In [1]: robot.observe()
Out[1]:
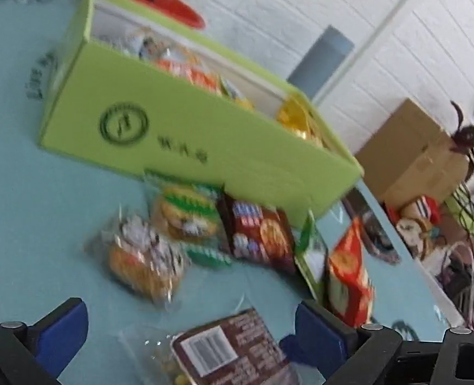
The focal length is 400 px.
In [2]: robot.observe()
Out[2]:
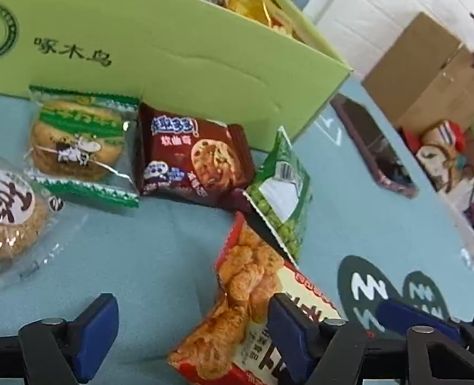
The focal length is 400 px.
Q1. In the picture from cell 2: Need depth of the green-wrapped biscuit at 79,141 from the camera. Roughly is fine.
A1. It's 19 cm away.

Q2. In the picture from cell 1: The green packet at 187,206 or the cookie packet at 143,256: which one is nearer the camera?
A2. Going with the cookie packet.

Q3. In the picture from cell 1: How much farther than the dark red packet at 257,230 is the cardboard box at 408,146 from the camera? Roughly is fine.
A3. 62 cm behind.

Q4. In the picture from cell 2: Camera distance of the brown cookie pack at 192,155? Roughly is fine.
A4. Depth: 22 cm.

